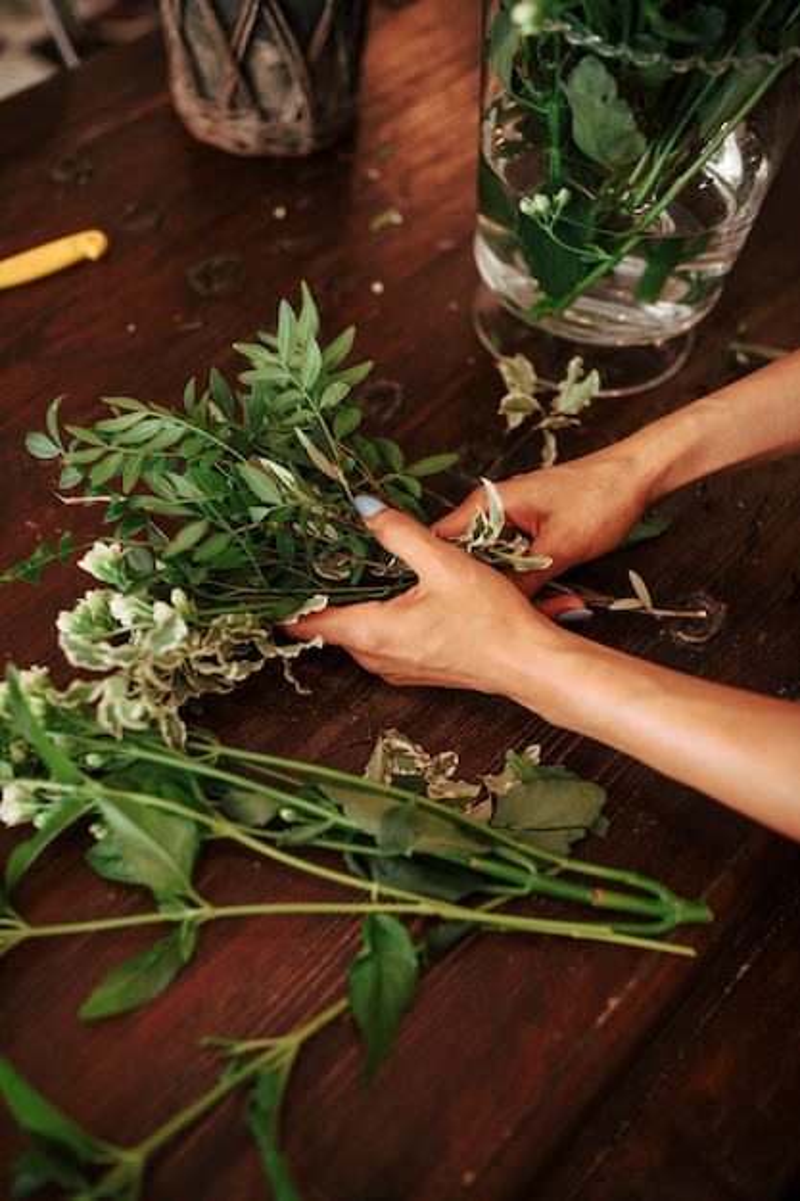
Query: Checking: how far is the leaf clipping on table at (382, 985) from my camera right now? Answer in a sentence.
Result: From where the picture was taken, the leaf clipping on table at (382, 985) is about 0.825 m away.
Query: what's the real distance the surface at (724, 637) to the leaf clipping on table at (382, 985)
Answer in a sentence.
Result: Taking depth into account, the surface at (724, 637) and the leaf clipping on table at (382, 985) are 0.315 m apart.
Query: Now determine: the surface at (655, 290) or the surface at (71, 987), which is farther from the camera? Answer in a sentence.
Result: Measured from the camera, the farther of the surface at (655, 290) and the surface at (71, 987) is the surface at (655, 290).
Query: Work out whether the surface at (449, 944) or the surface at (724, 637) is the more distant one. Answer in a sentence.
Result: Comparing the surface at (724, 637) and the surface at (449, 944), the more distant object is the surface at (724, 637).
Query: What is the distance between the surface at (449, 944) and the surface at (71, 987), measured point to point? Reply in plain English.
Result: Straight-line distance, the surface at (449, 944) to the surface at (71, 987): 0.191 m.
